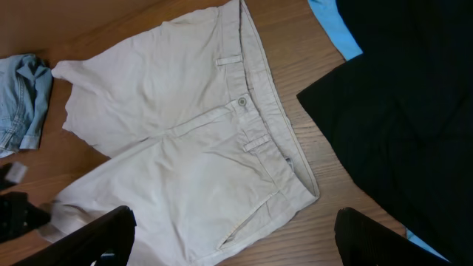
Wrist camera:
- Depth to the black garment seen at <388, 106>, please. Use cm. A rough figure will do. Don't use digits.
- Thirty-seven centimetres.
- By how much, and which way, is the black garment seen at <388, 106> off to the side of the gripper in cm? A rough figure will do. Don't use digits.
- Right twenty-four centimetres.
